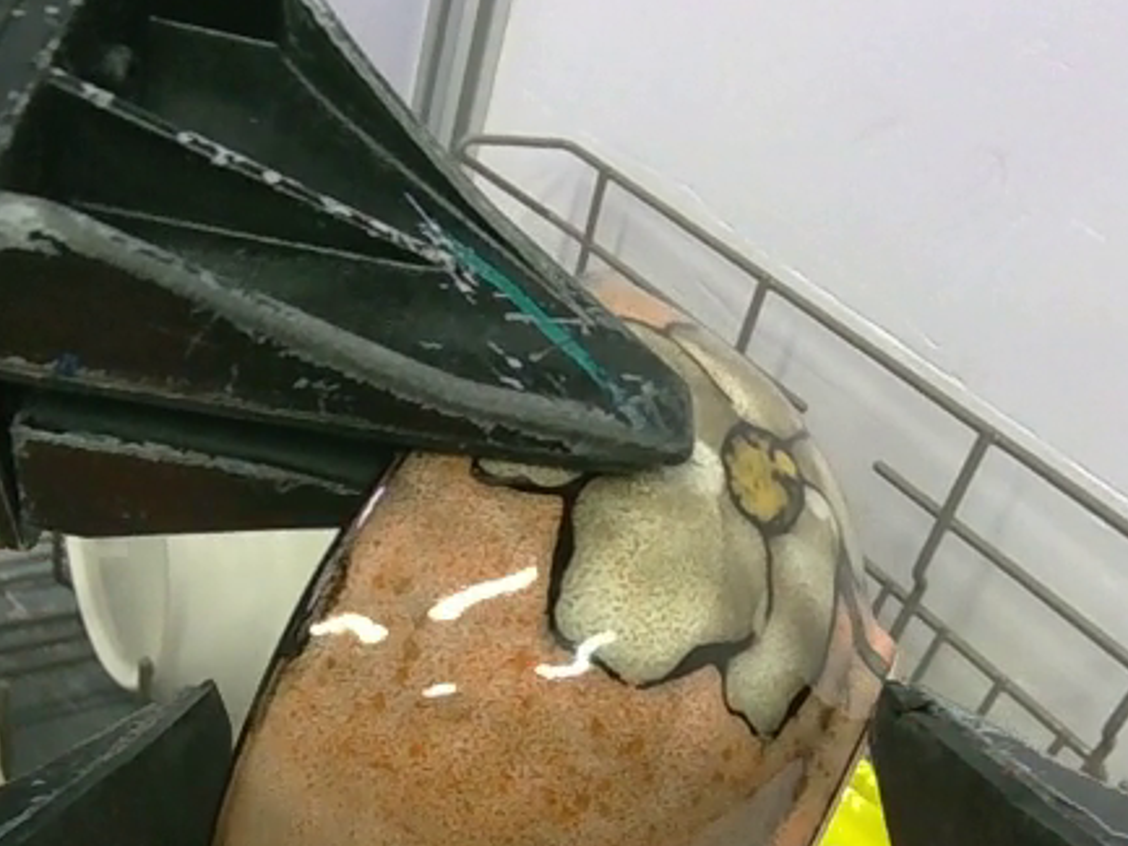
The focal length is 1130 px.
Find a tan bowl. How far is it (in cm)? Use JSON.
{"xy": [556, 732], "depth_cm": 12.5}
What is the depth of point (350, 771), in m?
0.124
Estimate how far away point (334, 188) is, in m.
0.138
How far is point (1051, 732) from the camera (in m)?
0.409
